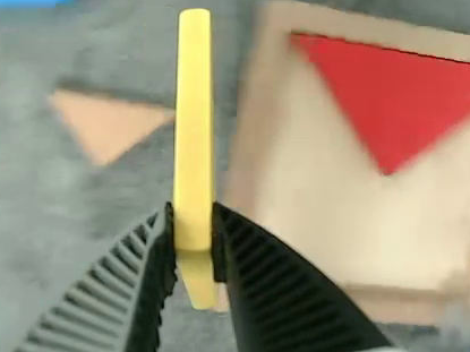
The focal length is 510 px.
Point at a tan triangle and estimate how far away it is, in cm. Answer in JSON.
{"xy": [107, 125], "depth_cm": 18.5}
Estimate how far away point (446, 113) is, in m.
0.19
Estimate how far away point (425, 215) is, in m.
0.20
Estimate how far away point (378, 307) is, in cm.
20.5
